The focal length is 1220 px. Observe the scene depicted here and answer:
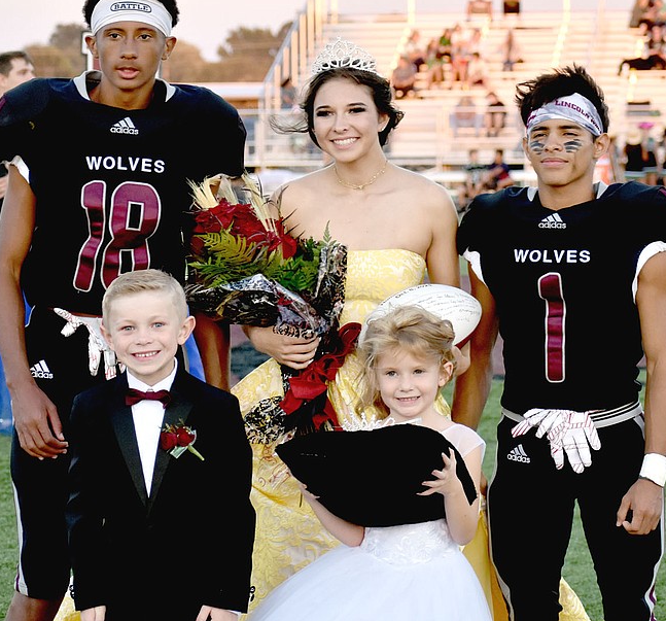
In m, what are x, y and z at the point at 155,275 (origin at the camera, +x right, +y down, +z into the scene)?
(-0.46, -0.09, 3.16)

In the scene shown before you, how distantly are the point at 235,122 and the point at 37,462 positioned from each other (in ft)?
3.80

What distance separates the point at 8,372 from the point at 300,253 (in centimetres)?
91

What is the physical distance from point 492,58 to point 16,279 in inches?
1173

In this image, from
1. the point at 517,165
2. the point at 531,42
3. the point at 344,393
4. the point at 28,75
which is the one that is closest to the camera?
the point at 344,393

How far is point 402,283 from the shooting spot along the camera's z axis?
3.74m

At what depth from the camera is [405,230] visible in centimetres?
381

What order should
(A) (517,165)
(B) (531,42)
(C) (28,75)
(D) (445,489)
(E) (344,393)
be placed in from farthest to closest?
(B) (531,42) → (A) (517,165) → (C) (28,75) → (E) (344,393) → (D) (445,489)

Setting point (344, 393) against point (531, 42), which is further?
point (531, 42)

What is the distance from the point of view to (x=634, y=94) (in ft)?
96.1

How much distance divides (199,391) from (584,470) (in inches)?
41.4

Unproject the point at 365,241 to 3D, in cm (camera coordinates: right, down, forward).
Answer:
(10, -22, 383)

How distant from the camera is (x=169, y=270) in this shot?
3.58 metres

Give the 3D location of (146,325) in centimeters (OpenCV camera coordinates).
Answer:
(-47, 4, 307)

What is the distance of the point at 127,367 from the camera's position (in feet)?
10.3

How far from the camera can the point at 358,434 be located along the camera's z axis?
3130 millimetres

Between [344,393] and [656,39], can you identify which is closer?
[344,393]

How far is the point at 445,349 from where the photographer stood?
3.22m

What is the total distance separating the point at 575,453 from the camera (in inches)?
129

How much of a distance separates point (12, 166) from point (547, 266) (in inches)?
59.6

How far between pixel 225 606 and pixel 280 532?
2.48 ft

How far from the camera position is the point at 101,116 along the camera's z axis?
3.46 m

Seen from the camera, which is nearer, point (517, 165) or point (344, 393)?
point (344, 393)
